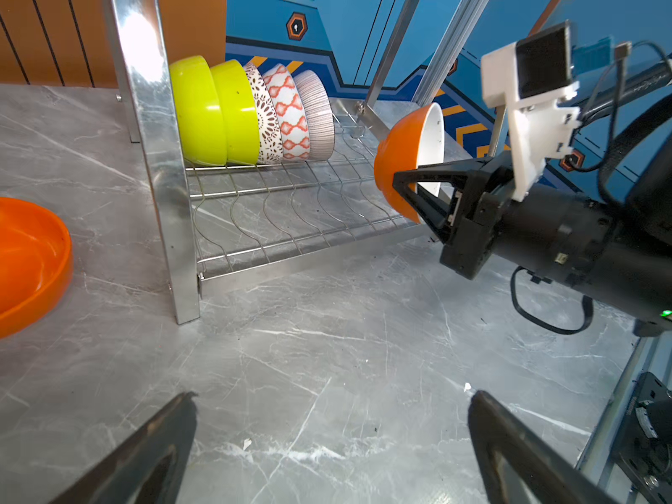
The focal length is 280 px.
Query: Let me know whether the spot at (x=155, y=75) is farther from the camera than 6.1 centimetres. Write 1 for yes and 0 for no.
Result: 1
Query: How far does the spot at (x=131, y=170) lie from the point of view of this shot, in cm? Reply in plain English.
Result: The spot at (x=131, y=170) sits 35.0 centimetres from the camera.
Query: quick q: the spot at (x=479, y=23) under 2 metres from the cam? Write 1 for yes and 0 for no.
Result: 1
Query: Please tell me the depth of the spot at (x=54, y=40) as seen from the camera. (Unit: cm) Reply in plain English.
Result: In this image, the depth of the spot at (x=54, y=40) is roughly 37.7 centimetres.
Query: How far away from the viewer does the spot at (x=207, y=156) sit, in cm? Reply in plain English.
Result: The spot at (x=207, y=156) appears at a camera distance of 31.8 centimetres.
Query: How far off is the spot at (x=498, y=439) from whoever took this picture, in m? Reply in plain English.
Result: From the lens, the spot at (x=498, y=439) is about 0.084 metres away.
